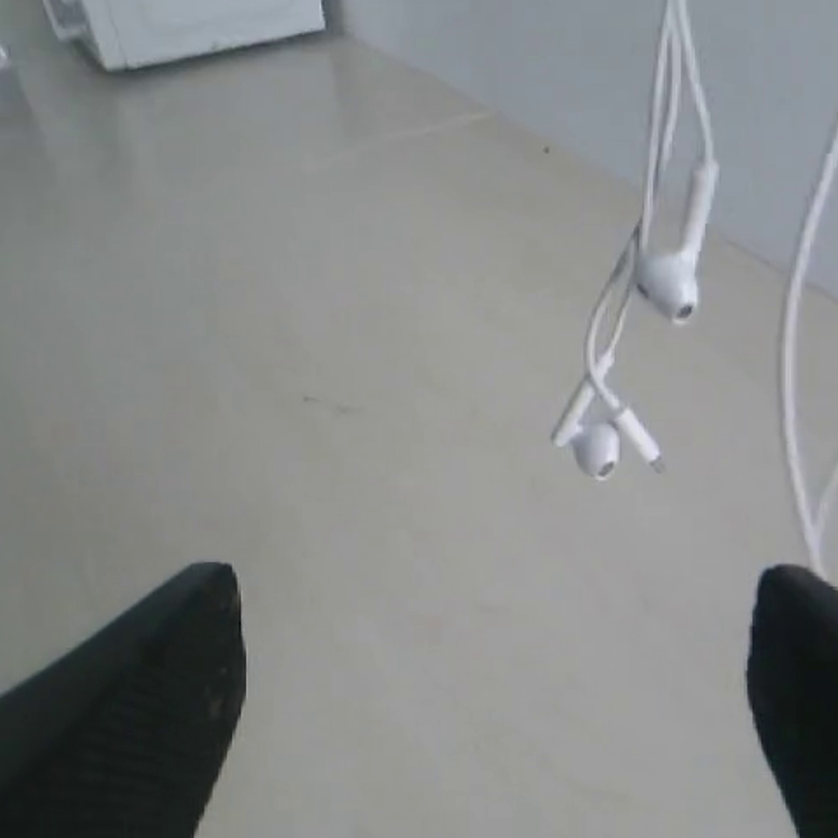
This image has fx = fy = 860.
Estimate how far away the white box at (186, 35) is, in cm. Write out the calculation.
Real size ~ 31.7 cm
Edge pixels: (56, 35), (301, 35)
Size in the image = 301 - 56 = 245 px
Depth = focal length * real size / size in the image = 860 * 31.7 / 245 = 111.3 cm
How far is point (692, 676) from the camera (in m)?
0.391
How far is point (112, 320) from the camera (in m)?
0.646
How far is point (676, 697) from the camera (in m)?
0.383
